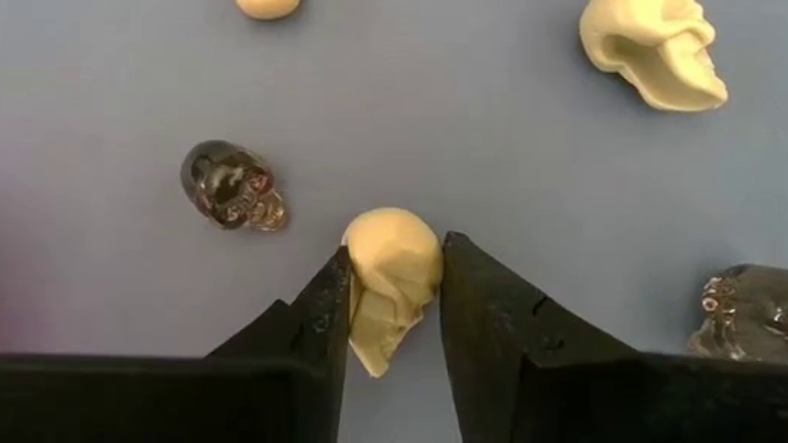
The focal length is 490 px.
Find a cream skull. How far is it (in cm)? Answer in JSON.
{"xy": [392, 249], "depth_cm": 9.7}
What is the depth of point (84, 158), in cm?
12.2
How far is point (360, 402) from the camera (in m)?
0.110
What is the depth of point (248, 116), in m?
0.120
